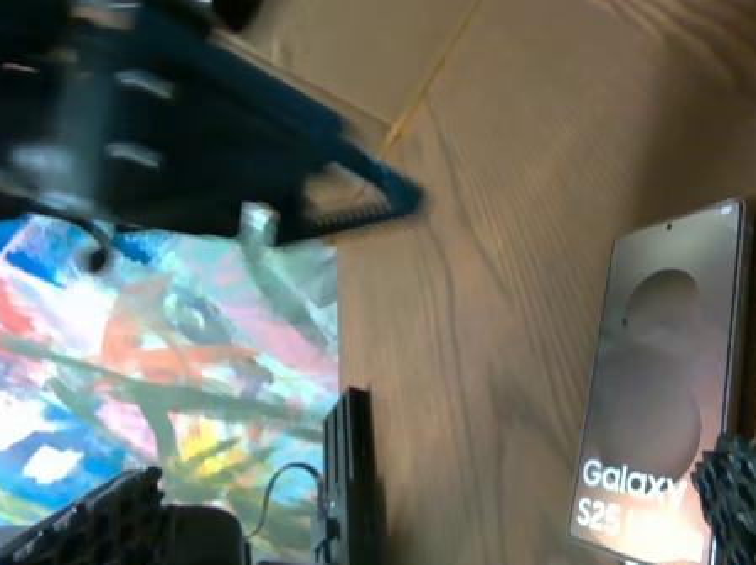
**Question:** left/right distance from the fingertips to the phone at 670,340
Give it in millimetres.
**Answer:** 118 mm right

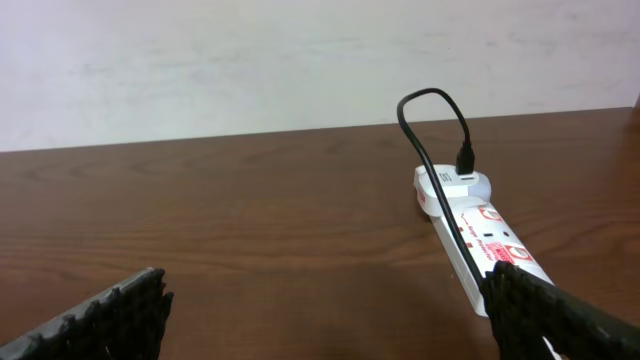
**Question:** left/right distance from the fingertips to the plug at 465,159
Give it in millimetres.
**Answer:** 149 mm right

